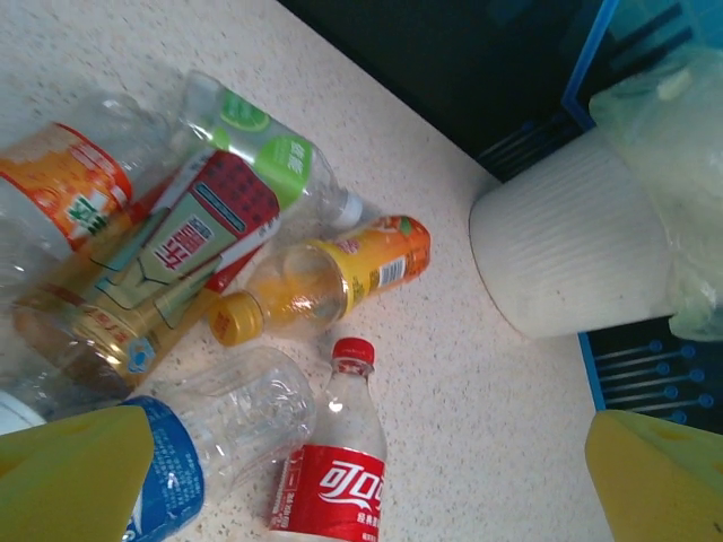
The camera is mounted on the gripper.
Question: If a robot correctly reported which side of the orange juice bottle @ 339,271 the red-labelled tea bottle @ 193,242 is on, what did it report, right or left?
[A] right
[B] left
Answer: B

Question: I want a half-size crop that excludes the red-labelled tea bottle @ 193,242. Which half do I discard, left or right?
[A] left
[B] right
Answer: A

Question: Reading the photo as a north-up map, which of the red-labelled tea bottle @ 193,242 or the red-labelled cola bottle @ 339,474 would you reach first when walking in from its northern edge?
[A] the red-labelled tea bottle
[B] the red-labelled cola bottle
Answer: A

